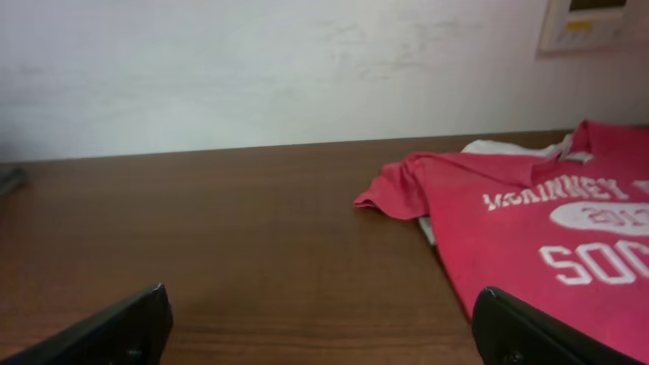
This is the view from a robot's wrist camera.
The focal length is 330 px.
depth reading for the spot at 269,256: 36.3 centimeters.
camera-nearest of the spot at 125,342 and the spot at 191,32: The spot at 125,342.
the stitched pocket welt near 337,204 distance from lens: Not visible.
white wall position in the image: 254,70
